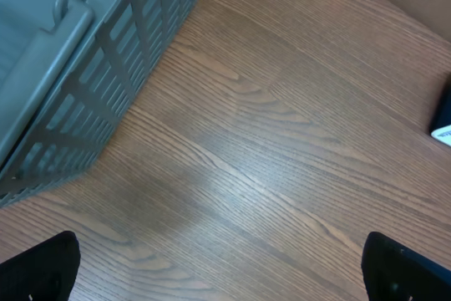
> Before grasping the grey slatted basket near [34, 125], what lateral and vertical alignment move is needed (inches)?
Move 3.8 inches left and 0.8 inches up to align with the grey slatted basket.
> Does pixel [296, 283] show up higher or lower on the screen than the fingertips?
In the image, pixel [296, 283] appears lower than the fingertips.
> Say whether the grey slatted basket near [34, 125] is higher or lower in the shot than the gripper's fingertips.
The grey slatted basket near [34, 125] is higher in the shot.
